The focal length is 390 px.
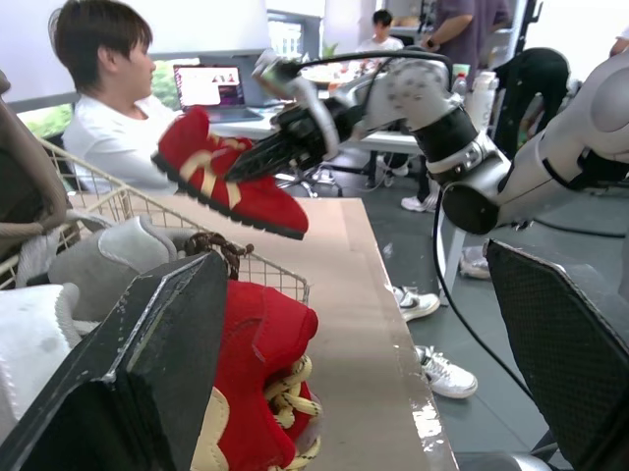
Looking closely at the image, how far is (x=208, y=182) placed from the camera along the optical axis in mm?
331

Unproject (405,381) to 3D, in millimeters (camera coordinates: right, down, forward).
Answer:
(80, 133, 353)

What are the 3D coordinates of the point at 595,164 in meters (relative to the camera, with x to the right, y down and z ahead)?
(0.210, -0.055, 0.291)

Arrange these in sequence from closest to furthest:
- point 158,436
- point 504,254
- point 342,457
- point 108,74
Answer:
point 158,436
point 504,254
point 342,457
point 108,74

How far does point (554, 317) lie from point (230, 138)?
32.2 centimetres

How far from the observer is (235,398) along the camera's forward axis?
6.14 inches

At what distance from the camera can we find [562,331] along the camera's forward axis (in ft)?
0.230

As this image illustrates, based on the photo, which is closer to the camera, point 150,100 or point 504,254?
point 504,254

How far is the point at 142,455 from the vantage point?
61 mm

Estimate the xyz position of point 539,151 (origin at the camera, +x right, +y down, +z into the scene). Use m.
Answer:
(0.189, -0.073, 0.329)

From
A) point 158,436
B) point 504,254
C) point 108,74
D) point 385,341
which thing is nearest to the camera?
point 158,436

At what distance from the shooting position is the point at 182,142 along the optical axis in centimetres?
32.8

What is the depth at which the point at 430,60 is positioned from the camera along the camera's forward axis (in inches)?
13.55

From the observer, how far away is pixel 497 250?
0.318 ft

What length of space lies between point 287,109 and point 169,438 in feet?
1.095

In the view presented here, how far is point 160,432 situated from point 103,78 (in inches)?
39.59

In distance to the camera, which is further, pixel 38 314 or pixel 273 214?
pixel 273 214

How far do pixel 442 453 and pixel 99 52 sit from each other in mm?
976

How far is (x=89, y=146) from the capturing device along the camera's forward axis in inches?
33.79

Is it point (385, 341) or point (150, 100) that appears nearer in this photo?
point (385, 341)

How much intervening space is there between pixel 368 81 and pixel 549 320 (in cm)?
33.3

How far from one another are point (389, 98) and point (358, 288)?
229 millimetres

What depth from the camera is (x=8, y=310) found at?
0.120 metres
